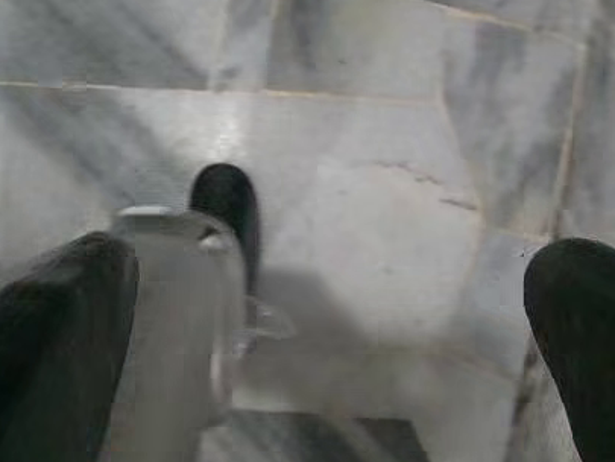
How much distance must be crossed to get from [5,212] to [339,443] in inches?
16.86

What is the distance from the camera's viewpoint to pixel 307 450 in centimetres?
65.7

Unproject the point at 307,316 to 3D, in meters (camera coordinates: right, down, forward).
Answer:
(0.000, 0.090, 0.648)

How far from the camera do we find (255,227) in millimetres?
630

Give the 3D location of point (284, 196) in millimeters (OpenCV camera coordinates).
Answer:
(-24, -35, 637)

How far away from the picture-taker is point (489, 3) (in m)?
0.63

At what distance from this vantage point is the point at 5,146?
629 mm

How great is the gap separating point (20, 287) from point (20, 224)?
2.034ft

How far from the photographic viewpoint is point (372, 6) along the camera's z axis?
0.63 meters

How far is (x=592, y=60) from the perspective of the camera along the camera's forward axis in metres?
0.64

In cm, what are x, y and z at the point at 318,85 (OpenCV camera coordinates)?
(1.1, -14.8, 63.0)

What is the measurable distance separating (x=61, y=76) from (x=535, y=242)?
52.1 centimetres

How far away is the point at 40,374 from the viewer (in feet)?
0.20

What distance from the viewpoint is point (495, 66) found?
0.64 m

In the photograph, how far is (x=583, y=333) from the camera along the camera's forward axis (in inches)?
3.39

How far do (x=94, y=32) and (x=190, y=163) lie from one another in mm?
167

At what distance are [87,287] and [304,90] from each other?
0.57 meters

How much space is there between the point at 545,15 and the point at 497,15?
5.0 cm
